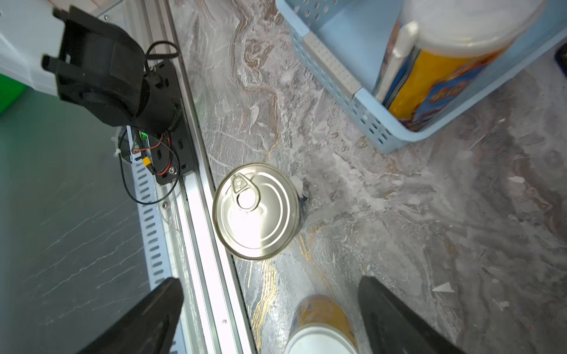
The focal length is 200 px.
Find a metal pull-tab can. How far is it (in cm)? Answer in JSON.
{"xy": [258, 205], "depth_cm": 16.1}
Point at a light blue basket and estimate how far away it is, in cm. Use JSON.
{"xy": [341, 31], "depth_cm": 28.5}
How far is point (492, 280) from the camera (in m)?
0.199
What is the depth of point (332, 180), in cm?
25.3
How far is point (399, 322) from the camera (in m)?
0.067
